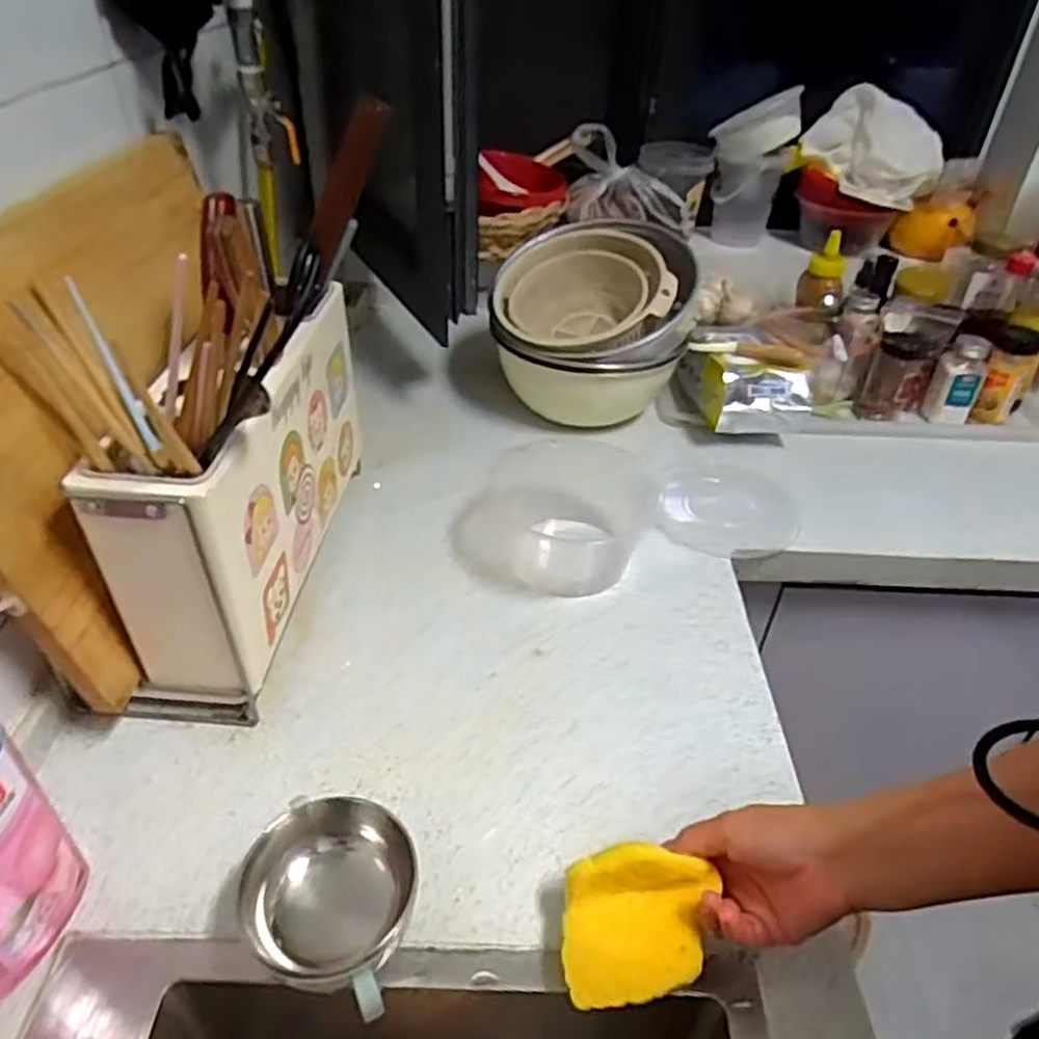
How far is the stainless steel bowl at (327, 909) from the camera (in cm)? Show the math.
Endpoints: (366, 798), (366, 1023)
Real size ≈ 14.3 cm
Size in pixels = 1023 - 798 = 225 px
Focal length ≈ 750 px
Distance = focal length × real size / size in pixels = 750 × 14.3 / 225 = 47.7 cm
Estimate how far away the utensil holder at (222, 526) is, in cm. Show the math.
Endpoints: (337, 284), (139, 694)
Real size ≈ 40.9 cm
Size in pixels = √((337 - 139)² + (694 - 284)²) = 455 px
Distance = focal length × real size / size in pixels = 750 × 40.9 / 455 = 67.4 cm
